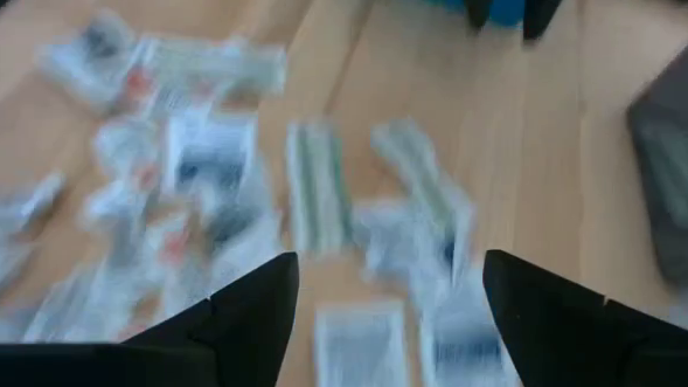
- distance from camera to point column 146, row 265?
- Roughly 19.8 cm.
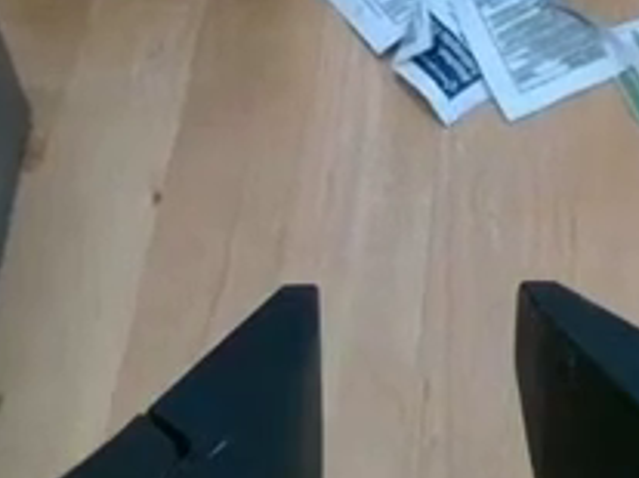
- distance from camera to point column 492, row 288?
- Roughly 32.1 cm.
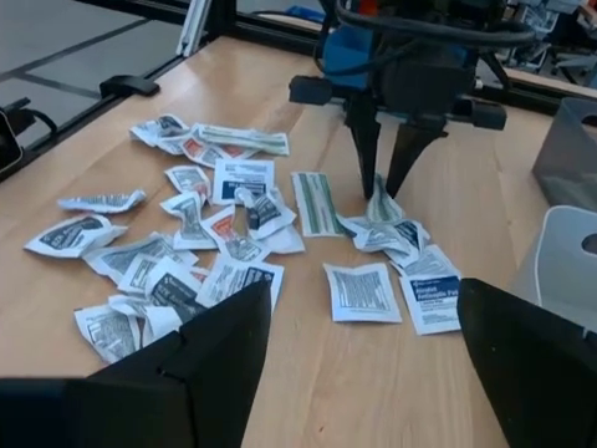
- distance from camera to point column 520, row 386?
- Roughly 7.5 cm.
